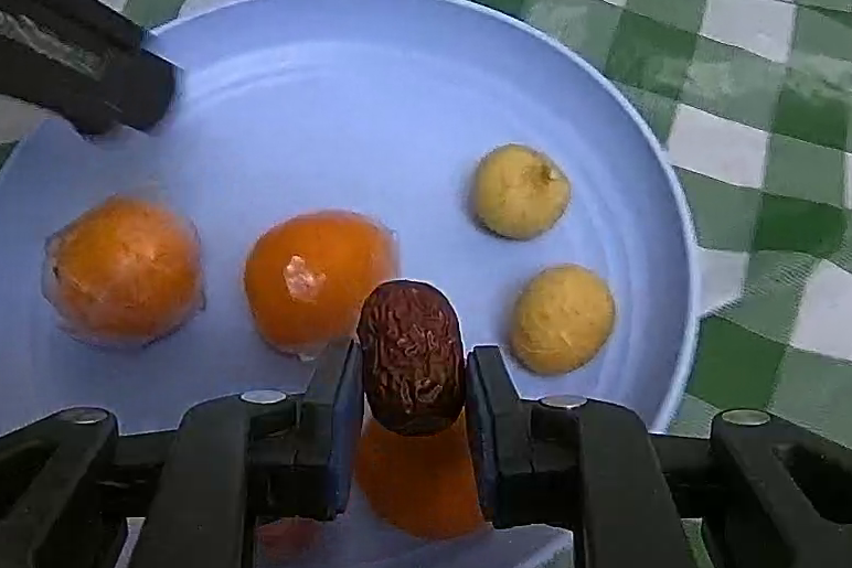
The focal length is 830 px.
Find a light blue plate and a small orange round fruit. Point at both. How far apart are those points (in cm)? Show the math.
Light blue plate: pixel (333, 95), depth ≈ 26.3 cm
Small orange round fruit: pixel (315, 269), depth ≈ 20.1 cm
Gap across the image ≈ 4.8 cm
Depth gap = 26.3 - 20.1 = 6.2 cm
Distance = √(gap across the image² + depth gap²) = √(4.8² + 6.2²) = 7.8 cm
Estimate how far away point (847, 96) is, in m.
0.265
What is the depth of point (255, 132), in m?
0.256
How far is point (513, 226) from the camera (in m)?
0.227
